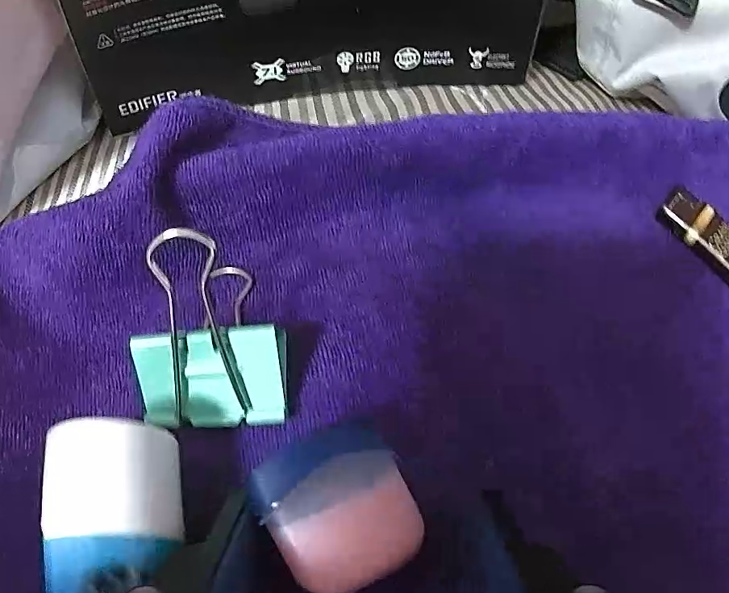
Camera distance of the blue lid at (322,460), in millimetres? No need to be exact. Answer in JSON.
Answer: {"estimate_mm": 106}
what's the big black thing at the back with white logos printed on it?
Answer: it's an edifier product box.
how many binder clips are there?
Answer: just one
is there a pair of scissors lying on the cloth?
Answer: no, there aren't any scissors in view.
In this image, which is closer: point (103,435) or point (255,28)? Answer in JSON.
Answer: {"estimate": "point (103,435)"}
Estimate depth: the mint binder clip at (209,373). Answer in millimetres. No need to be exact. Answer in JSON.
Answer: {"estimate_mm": 125}
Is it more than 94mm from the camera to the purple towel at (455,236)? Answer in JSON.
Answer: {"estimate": true}
